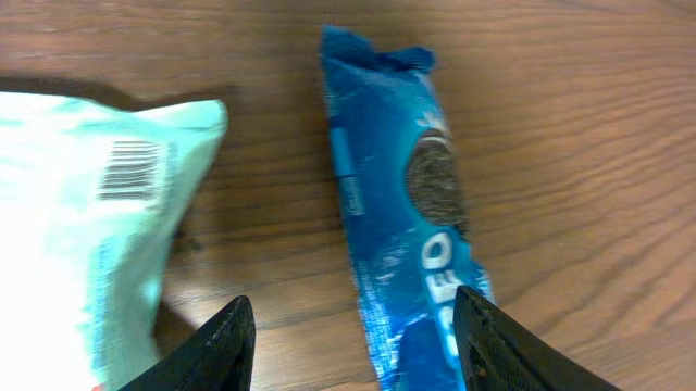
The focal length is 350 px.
Question: Break down the path from the hand to the mint-green packet located at (x=98, y=217) into its three gripper-frame parts. [centimeters] Leave out the unit. Count right and up and forward as positive.
Answer: [-6.7, 2.5, 1.2]

Question: How would the gripper need to translate, in its own coordinates, for its tips to touch the blue cookie packet located at (x=397, y=206), in centimeters? Leave out the unit. Count right and up and forward as positive.
Answer: [1.9, 1.4, 4.2]

